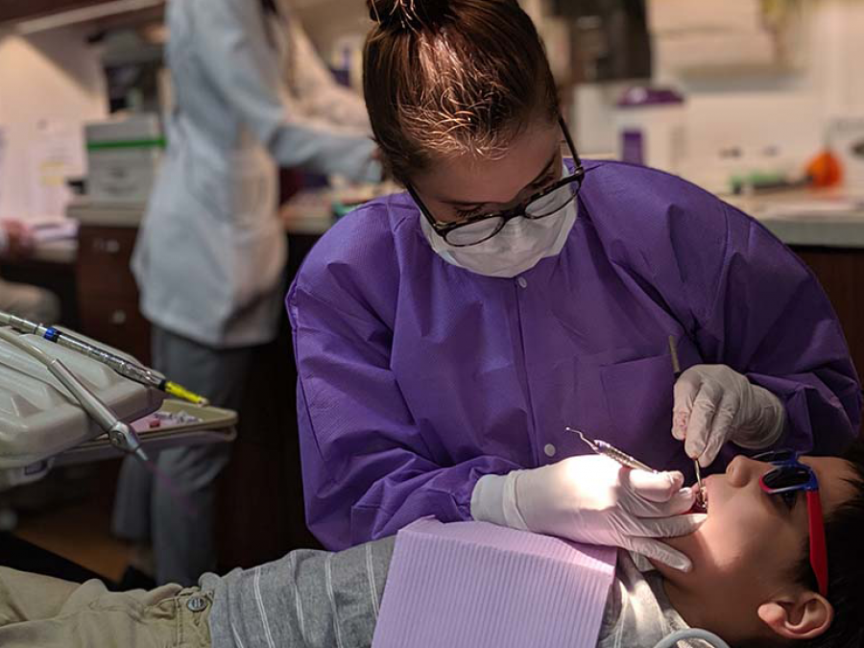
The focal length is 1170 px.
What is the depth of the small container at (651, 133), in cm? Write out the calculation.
Opposite edges: (651, 84), (651, 167)
True size: about 19.0 cm
Apparent size = 167 - 84 = 83 px
Distance = focal length * true size / apparent size = 1170 * 19.0 / 83 = 267.8 cm
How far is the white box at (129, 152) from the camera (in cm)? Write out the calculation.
Opposite edges: (127, 114), (127, 202)
True size: about 21.9 cm
Apparent size = 202 - 114 = 88 px
Distance = focal length * true size / apparent size = 1170 * 21.9 / 88 = 291.2 cm
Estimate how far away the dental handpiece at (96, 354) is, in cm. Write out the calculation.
Opposite edges: (7, 315), (208, 404)
True size: about 20.6 cm
Apparent size = sqrt((208 - 7)^2 + (404 - 315)^2) = 220 px
Distance = focal length * true size / apparent size = 1170 * 20.6 / 220 = 109.6 cm
